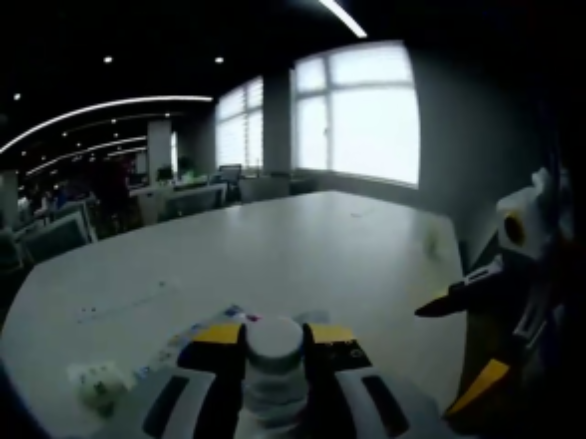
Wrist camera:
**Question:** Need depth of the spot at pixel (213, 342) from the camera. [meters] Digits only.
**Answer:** 0.07

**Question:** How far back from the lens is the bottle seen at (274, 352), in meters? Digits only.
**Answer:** 0.08

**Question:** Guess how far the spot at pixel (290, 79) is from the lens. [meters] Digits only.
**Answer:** 2.13

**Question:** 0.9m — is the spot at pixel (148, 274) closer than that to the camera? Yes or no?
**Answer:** yes

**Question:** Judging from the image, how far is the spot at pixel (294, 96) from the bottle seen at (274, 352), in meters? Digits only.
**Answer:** 2.92

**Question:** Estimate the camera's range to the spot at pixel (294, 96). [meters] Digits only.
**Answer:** 2.25

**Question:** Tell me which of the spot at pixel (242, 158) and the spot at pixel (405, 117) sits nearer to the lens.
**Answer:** spot at pixel (405, 117)

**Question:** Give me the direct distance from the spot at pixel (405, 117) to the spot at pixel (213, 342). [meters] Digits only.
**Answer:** 2.13

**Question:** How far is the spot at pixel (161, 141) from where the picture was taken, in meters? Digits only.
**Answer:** 3.95

